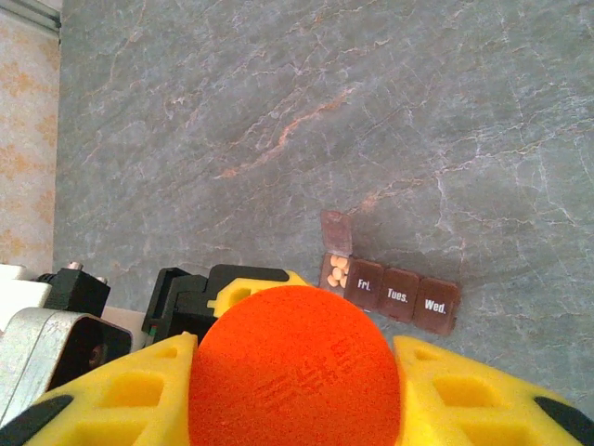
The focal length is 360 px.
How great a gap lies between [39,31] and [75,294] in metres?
0.73

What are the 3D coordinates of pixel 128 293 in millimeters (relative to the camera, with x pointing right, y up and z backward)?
(-234, -99, -489)

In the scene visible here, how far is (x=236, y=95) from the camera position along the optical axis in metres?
0.40

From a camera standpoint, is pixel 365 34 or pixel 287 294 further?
pixel 365 34

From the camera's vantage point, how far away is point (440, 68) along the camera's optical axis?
29.4 cm

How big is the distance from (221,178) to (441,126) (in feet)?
0.78

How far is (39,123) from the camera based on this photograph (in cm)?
64.5

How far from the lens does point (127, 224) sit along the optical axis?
0.49 m

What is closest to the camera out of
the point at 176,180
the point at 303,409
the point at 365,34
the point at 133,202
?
the point at 303,409

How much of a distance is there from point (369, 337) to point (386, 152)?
0.26 m

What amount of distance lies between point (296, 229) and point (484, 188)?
0.17 metres

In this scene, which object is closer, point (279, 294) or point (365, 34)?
point (279, 294)

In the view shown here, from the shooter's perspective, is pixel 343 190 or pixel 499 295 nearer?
pixel 499 295

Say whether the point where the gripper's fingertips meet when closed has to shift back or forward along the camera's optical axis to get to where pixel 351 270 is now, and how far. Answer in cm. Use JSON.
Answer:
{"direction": "forward", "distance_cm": 21.2}

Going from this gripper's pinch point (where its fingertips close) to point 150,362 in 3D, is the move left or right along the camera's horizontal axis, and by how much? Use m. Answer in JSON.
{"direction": "left", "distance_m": 0.032}

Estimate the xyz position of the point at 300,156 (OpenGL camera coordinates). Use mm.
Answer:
(-1, 62, -358)

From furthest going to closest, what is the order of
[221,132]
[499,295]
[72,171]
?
[72,171], [221,132], [499,295]

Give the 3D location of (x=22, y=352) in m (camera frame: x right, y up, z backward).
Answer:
(-0.086, -0.041, -0.111)

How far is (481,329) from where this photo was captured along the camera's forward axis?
0.897 feet

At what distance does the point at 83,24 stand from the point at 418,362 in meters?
0.70

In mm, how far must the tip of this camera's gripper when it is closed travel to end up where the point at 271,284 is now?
78

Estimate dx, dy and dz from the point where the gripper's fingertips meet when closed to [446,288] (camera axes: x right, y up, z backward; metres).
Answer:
(0.107, -0.015, -0.172)

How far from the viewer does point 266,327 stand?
7.8 centimetres

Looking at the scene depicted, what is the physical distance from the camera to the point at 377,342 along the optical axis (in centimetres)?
7.8

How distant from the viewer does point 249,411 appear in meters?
0.07

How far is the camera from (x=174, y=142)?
450 mm

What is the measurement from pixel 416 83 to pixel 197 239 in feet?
0.94
